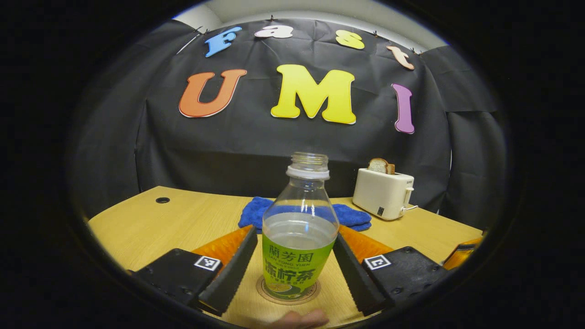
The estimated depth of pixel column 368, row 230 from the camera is 12 inches.
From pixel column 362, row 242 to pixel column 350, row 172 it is 19 inches.
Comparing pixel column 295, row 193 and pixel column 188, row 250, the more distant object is pixel column 188, row 250.
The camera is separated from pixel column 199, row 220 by 11 inches.
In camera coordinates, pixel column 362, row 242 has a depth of 4 inches.
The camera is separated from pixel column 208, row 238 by 8 inches.
